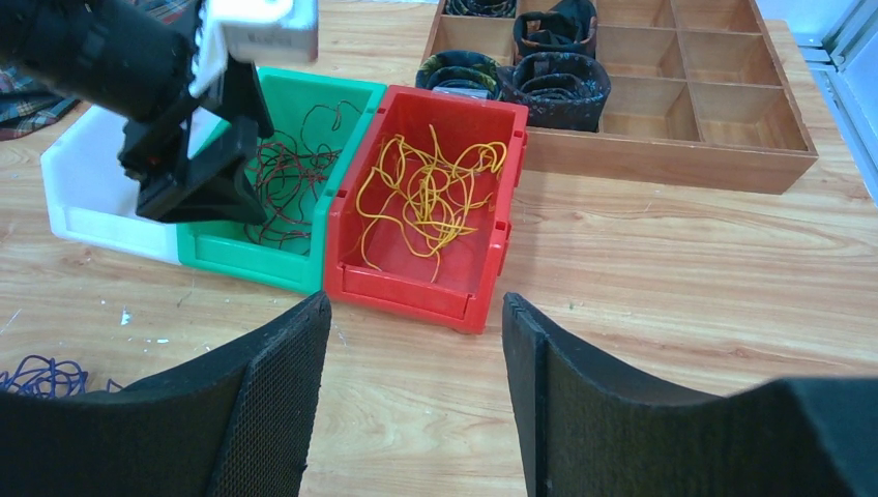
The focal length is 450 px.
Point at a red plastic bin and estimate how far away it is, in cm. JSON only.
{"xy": [449, 302], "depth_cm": 30.9}
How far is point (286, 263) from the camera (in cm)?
32.7
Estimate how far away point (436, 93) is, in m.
0.37
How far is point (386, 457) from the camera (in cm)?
29.3
